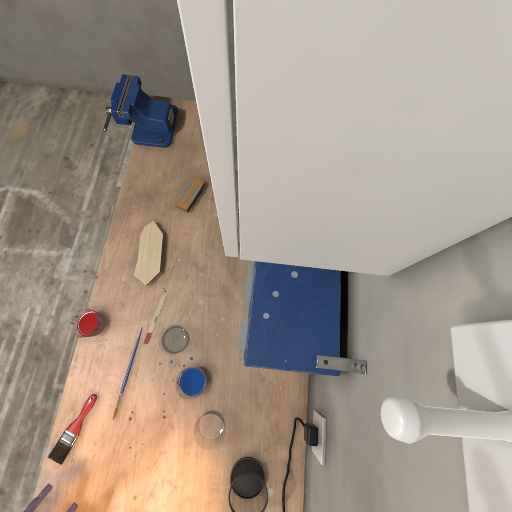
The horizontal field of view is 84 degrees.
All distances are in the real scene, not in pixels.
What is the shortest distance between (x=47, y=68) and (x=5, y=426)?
2.21m

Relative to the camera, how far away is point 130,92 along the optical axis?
849 mm

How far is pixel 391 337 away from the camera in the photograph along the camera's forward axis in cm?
36.1

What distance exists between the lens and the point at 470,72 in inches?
4.32

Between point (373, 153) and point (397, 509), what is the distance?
374mm

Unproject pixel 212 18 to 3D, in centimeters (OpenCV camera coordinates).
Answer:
(-1.6, -8.5, 10.2)

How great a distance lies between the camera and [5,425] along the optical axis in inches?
56.60

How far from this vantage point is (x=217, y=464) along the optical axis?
0.68m

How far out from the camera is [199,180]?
34.88 inches

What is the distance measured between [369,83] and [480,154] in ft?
0.26

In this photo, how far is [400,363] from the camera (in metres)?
0.33

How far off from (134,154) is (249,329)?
2.441ft

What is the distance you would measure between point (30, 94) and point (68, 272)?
1.42 metres

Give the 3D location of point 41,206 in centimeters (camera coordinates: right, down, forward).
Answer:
(-135.8, -31.3, 180.4)

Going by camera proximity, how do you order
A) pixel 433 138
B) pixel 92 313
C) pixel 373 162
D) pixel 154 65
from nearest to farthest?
pixel 433 138 < pixel 373 162 < pixel 92 313 < pixel 154 65

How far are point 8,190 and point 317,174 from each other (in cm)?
234.3

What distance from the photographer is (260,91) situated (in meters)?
0.13

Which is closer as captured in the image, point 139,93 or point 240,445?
point 240,445

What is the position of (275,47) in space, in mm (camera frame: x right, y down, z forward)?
(7, -79, 108)

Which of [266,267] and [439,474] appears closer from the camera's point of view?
[439,474]

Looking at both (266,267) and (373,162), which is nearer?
(373,162)

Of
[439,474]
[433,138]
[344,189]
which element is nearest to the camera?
[433,138]

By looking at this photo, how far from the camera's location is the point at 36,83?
2075 millimetres
